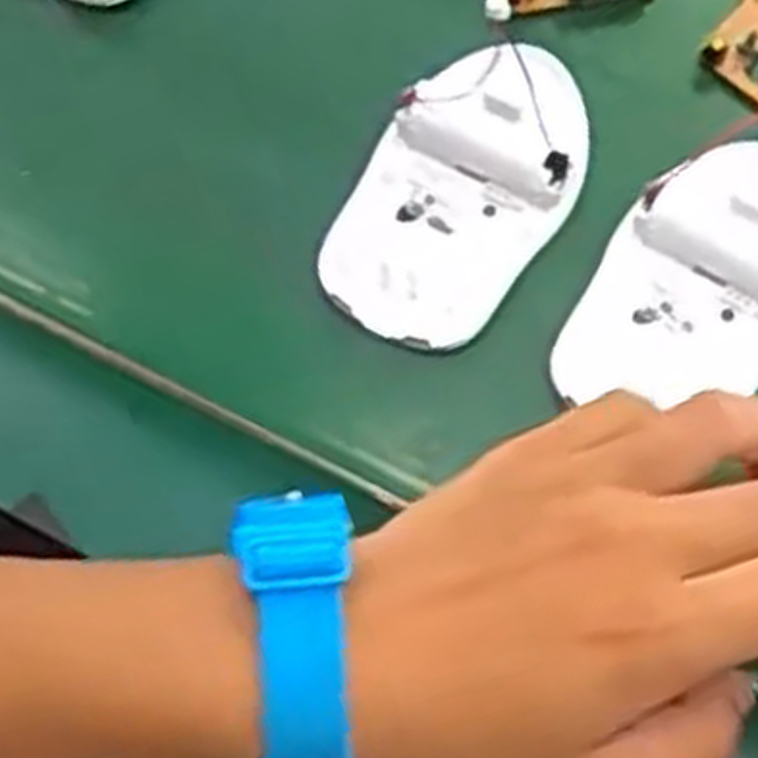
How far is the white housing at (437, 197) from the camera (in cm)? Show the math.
Edge pixels: (546, 50), (385, 341)
True span ≈ 9.7 cm
Span in the image = sqrt((546 - 385)^2 + (341 - 50)^2) = 333 px
Focal length ≈ 1490 px
Distance = focal length * true span / span in the image = 1490 * 9.7 / 333 = 43.4 cm
